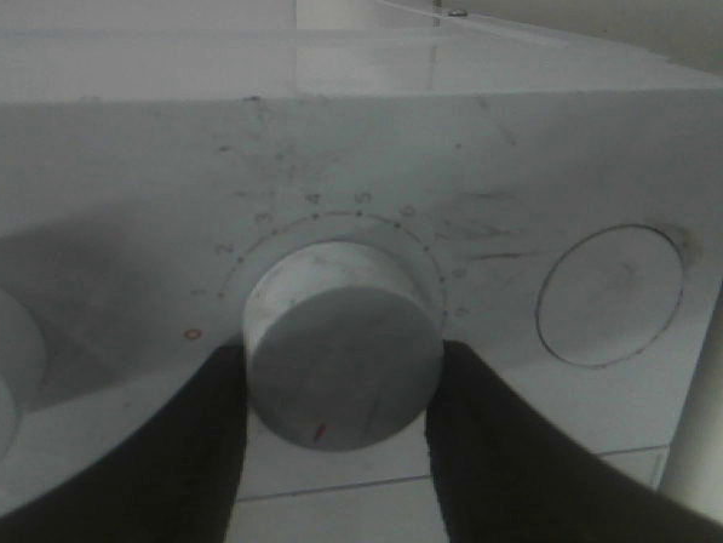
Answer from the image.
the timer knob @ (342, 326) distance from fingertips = 21 mm
